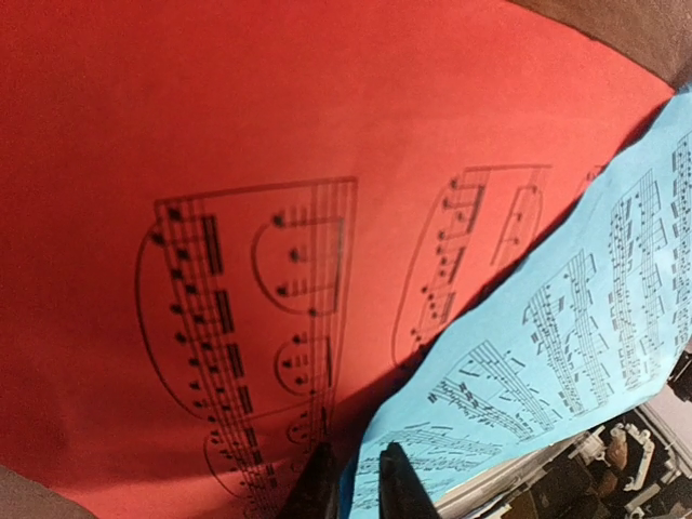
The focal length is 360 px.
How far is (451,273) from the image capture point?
72mm

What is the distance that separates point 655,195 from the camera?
92mm

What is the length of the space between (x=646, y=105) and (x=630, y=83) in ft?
0.046

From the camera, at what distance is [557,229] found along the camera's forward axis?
0.262ft

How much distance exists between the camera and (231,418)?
68 mm

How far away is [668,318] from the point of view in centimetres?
13.2

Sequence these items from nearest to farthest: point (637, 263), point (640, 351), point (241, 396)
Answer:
point (241, 396)
point (637, 263)
point (640, 351)

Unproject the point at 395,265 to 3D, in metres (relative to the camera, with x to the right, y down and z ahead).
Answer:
(0.007, -0.001, 0.062)

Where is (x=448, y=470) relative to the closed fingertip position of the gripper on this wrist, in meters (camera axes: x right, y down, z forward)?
(0.041, 0.038, 0.052)

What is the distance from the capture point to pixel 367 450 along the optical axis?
0.100m

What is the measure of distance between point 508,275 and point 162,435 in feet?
0.280

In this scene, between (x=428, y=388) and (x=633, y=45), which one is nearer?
(x=633, y=45)

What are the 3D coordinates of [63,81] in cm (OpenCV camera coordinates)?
(-3.0, -1.9, 2.6)

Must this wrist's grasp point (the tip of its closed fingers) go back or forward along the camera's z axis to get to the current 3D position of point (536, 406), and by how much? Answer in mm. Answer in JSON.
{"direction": "forward", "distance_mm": 42}

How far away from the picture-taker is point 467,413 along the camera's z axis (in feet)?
0.382

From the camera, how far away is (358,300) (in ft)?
0.208

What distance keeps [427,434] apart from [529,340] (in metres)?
0.046

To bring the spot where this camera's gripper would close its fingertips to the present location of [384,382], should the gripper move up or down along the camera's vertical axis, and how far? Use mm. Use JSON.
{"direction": "up", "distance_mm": 26}

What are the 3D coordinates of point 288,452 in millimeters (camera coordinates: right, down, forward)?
(-18, 48, 87)

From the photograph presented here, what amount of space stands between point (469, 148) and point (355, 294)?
3.1cm

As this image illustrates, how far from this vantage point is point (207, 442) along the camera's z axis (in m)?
0.070

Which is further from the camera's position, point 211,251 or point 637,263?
point 637,263

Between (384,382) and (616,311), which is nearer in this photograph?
(384,382)

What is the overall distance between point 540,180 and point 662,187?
7.3cm

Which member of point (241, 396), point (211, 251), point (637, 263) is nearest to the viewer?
point (211, 251)

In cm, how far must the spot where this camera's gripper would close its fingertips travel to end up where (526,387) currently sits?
7.0

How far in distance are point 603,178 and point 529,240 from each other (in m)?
0.030
